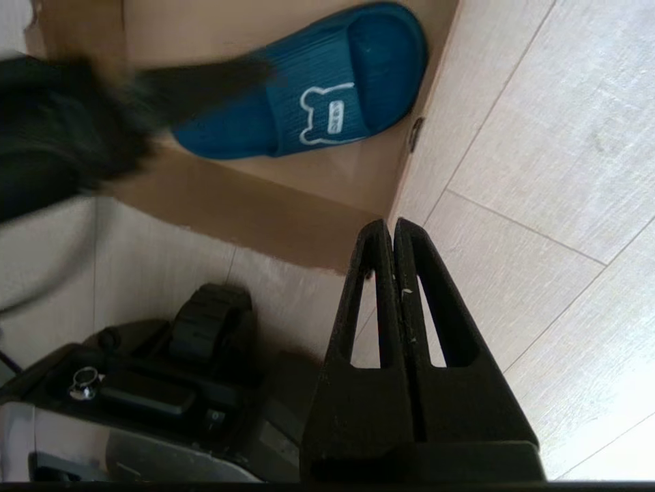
* **estimated width of the boxed slipper:** 10.0 centimetres
* **depth to the boxed slipper:** 38.3 centimetres
